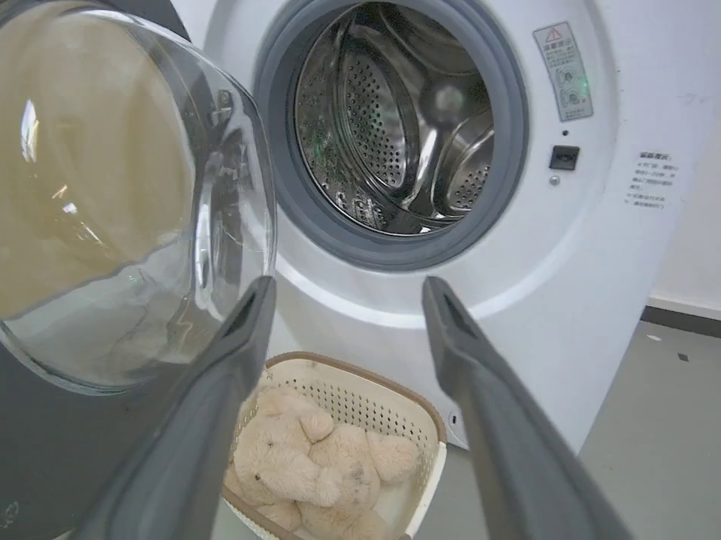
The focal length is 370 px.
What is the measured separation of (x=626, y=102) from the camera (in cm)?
29.3

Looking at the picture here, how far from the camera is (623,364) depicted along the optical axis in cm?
75.3

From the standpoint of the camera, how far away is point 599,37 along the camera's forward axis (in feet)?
0.955

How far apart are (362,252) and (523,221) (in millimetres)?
208

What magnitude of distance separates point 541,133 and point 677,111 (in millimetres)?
99

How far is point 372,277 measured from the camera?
0.519 meters

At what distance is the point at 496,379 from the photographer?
0.250 feet

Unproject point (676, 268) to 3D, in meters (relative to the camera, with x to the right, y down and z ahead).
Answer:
(0.658, -0.004, 0.778)

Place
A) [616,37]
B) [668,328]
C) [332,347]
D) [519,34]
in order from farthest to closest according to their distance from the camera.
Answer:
[668,328], [332,347], [519,34], [616,37]

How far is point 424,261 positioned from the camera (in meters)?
0.470

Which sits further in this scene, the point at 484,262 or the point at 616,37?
the point at 484,262

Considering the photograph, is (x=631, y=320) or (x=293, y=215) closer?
(x=631, y=320)

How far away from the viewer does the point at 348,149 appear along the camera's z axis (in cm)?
84.8

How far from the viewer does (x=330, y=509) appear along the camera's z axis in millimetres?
453

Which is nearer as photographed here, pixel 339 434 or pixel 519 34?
pixel 519 34

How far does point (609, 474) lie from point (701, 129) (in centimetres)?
52.6

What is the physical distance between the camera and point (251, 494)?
461 mm

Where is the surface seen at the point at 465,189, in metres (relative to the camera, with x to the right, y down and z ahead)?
(0.222, -0.172, 0.791)

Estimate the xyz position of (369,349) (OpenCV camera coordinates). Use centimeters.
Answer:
(1.3, 12.1, 56.4)

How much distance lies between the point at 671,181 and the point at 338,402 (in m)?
0.514

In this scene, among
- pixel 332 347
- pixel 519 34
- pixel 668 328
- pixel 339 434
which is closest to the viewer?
pixel 519 34

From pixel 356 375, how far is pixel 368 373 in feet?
0.080

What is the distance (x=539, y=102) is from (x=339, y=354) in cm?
44.1
